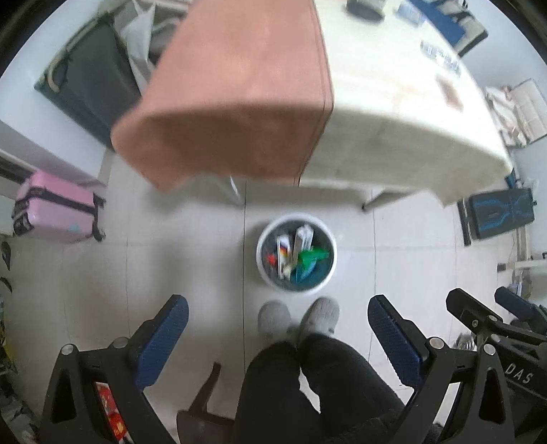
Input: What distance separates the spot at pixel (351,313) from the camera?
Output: 85.3 cm.
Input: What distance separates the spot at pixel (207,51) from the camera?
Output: 24.8 cm.
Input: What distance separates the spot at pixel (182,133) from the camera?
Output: 27.9 cm.
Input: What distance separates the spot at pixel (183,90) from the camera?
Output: 23.2 cm.
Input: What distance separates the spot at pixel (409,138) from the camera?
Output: 27.4 cm.
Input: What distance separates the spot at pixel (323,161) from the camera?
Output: 38.0 cm.
